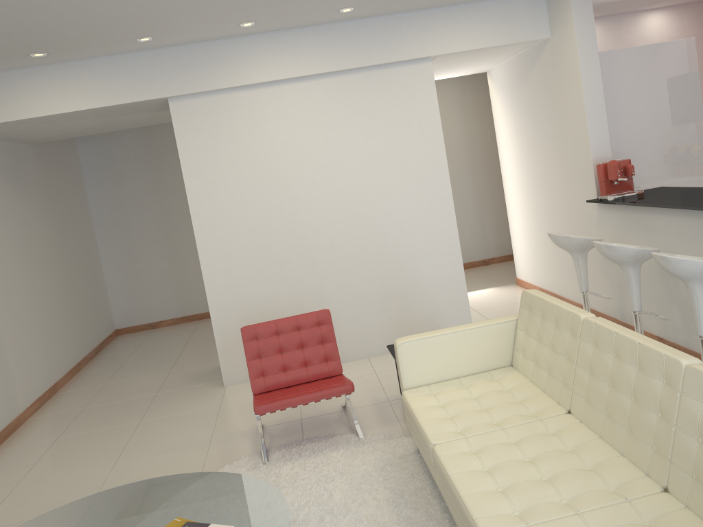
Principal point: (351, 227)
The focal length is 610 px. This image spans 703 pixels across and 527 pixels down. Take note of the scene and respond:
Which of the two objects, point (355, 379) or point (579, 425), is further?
point (355, 379)

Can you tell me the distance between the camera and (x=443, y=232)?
19.5 ft

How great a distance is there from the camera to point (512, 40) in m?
5.78

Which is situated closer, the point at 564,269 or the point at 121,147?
the point at 564,269

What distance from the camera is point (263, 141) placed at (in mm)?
5682

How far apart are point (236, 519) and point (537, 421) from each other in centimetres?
152

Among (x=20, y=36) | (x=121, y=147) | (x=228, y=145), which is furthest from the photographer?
(x=121, y=147)

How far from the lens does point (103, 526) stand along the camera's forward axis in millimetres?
2828

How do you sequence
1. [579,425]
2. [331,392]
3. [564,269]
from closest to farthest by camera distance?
[579,425], [331,392], [564,269]

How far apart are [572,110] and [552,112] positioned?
0.40 metres

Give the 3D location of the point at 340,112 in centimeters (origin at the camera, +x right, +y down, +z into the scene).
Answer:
(-10, -109, 574)

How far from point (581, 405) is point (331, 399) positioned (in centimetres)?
249

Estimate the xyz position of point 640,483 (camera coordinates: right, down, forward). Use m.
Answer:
(1.13, 1.00, 2.37)

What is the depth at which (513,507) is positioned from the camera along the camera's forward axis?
2.40 meters

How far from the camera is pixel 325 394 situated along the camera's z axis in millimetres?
4117

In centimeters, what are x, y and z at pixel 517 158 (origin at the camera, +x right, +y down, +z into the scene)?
(196, -81, 718)

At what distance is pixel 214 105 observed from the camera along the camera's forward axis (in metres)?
5.60

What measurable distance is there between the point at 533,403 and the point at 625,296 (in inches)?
99.6

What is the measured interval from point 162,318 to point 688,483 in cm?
802

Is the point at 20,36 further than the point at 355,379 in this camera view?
No

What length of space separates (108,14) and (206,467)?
322 cm

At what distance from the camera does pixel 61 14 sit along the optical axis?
4.08m

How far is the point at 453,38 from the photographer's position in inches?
225
